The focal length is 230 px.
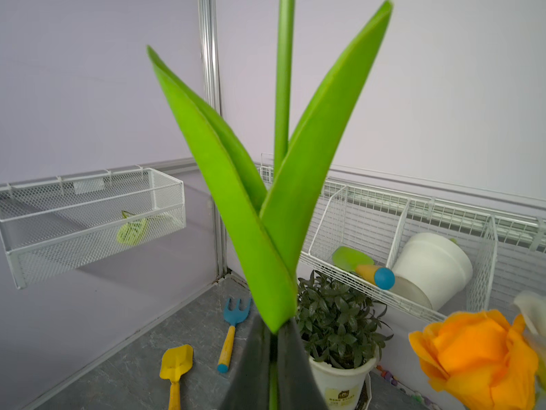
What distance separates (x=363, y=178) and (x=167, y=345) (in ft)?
1.937

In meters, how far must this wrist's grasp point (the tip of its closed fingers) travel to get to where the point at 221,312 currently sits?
0.642

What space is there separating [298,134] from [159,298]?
29.19 inches

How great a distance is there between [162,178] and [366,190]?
44.0 centimetres

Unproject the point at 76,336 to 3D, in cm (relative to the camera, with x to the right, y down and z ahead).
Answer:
(-44.8, 27.8, 52.6)

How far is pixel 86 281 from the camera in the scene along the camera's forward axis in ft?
1.702

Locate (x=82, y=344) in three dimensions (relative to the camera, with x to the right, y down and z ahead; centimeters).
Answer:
(-44.6, 30.4, 53.9)

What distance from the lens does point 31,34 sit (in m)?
0.373

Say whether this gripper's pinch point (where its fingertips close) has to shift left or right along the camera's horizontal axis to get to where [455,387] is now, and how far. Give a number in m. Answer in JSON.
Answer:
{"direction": "right", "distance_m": 0.117}

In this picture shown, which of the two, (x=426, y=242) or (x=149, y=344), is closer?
(x=426, y=242)

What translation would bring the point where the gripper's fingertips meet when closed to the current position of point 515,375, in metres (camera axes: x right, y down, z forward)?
(0.141, 0.044, 0.041)

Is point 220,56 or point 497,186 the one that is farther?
point 220,56

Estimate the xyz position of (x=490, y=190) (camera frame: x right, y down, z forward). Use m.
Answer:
(0.319, -0.020, 0.340)

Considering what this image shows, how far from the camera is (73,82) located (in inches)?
16.90

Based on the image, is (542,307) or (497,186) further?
(497,186)

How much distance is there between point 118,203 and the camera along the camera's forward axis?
1.695 ft

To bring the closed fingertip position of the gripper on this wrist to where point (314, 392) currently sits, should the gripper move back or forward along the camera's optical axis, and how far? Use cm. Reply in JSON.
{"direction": "back", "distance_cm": 3.6}

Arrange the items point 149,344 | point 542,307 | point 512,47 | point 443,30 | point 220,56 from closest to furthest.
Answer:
1. point 542,307
2. point 512,47
3. point 443,30
4. point 149,344
5. point 220,56

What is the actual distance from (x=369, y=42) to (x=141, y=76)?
60.7 cm

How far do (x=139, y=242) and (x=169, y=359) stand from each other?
0.902ft

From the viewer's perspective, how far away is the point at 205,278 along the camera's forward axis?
789 millimetres

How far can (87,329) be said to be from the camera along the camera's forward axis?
0.542 meters

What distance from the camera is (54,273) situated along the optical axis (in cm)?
35.0

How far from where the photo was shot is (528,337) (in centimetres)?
14.2

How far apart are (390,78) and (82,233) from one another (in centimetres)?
56.0

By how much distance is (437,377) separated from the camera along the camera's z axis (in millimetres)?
160

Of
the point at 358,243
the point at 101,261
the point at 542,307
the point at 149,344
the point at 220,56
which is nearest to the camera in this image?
the point at 542,307
